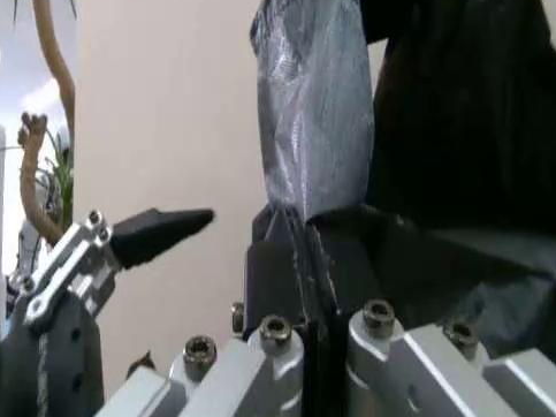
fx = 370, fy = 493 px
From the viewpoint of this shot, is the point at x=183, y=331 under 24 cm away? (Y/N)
N.
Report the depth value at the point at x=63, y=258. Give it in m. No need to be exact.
About 0.20 m.
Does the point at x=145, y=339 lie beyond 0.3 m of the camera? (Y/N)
Y.
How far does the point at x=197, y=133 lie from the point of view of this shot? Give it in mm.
477 mm.
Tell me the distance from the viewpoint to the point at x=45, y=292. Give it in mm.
The point at x=45, y=292 sits about 187 mm away.
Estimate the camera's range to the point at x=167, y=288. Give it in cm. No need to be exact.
48 cm or so.
